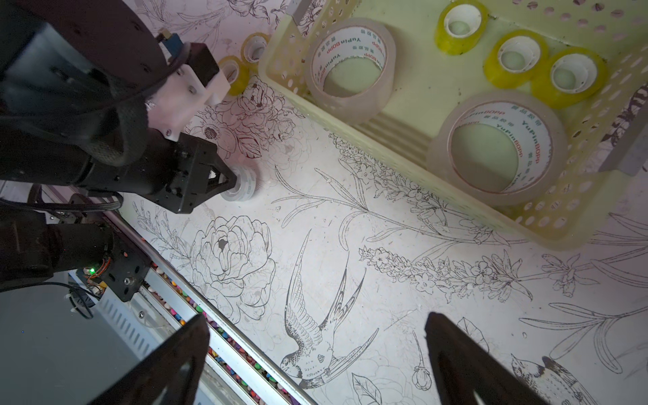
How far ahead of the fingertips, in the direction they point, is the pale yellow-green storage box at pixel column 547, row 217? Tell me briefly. 9.3 cm more.
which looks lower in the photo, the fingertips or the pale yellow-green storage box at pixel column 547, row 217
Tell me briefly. The fingertips are lower in the photo.
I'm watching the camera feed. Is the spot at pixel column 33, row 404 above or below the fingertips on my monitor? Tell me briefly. The spot at pixel column 33, row 404 appears below the fingertips in the photo.
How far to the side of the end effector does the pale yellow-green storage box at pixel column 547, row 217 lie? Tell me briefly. Close to 18.0 cm to the right.
